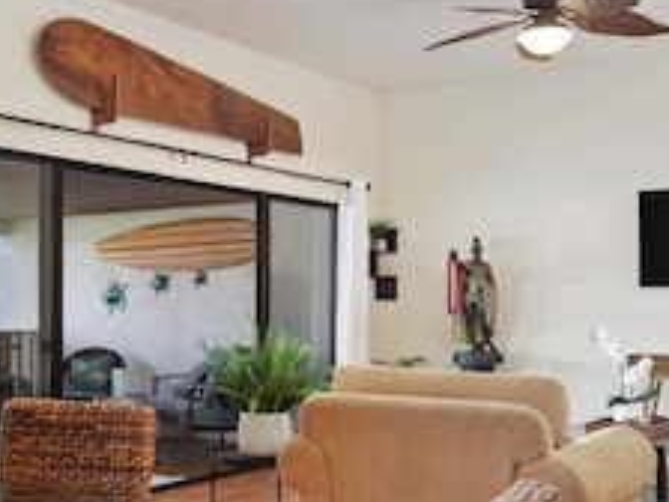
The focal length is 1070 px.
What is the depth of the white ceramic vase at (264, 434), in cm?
563.7
